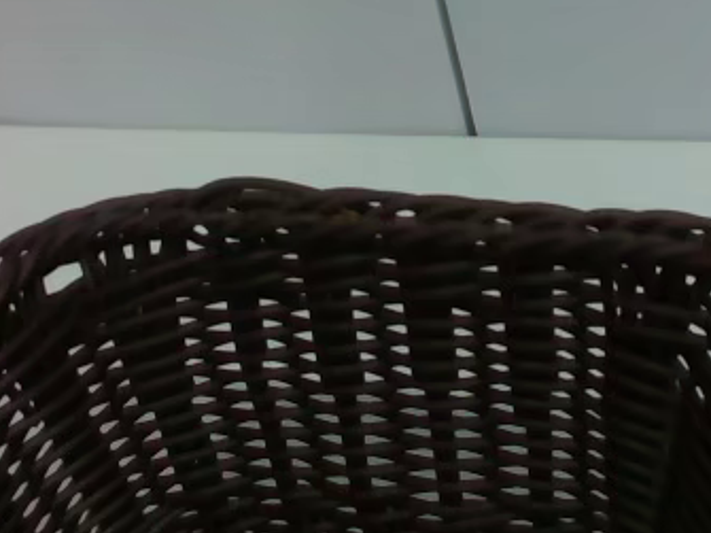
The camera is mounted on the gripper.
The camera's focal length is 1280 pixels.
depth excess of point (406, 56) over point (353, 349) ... 167 mm
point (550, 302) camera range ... 304 mm
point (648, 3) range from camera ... 445 mm
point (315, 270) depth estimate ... 322 mm
